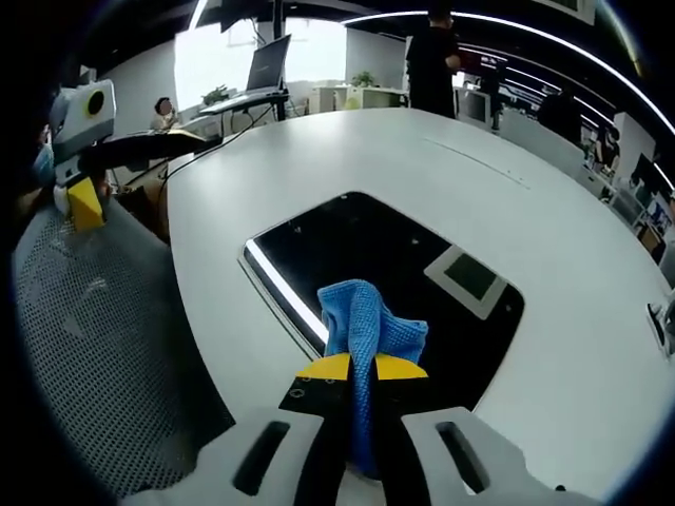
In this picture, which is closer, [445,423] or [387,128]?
[445,423]

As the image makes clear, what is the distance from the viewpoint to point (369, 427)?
71 mm

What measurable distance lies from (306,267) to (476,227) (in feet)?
0.64

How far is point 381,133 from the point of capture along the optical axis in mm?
507

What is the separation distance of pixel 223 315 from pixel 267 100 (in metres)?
0.81

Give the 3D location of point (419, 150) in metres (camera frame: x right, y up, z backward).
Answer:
(0.145, 0.224, -0.418)

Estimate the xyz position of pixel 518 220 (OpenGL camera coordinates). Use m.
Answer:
(0.242, 0.050, -0.251)

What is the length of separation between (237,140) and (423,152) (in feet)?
1.58

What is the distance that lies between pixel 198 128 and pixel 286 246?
216.2 cm

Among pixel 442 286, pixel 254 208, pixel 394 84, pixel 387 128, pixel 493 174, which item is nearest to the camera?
pixel 442 286

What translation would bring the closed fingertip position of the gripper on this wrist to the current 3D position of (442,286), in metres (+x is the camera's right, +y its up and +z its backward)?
(0.062, 0.031, -0.038)

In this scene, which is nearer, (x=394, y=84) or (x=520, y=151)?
(x=520, y=151)

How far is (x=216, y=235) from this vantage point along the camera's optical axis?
21.2cm

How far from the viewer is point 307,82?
11.685 feet

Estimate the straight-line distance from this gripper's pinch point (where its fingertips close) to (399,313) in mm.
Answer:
34

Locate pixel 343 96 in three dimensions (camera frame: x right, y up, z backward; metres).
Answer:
(-0.142, 3.050, -3.455)

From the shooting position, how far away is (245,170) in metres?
0.33

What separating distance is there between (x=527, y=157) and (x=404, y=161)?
65.2cm

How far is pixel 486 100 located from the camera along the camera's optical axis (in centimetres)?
129.5

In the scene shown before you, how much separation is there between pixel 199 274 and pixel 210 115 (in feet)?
2.27

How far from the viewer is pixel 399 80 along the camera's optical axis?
433.6 cm

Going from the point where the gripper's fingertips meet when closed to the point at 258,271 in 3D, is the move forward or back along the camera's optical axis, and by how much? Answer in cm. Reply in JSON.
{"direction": "forward", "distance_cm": 4.7}

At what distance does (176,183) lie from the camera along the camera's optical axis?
1.069 ft

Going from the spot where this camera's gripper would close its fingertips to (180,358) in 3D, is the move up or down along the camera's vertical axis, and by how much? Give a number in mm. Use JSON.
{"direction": "down", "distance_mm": 22}

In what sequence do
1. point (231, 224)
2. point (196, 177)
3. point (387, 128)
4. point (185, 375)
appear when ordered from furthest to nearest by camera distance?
1. point (387, 128)
2. point (196, 177)
3. point (231, 224)
4. point (185, 375)

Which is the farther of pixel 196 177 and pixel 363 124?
pixel 363 124

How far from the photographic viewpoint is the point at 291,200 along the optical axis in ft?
0.84
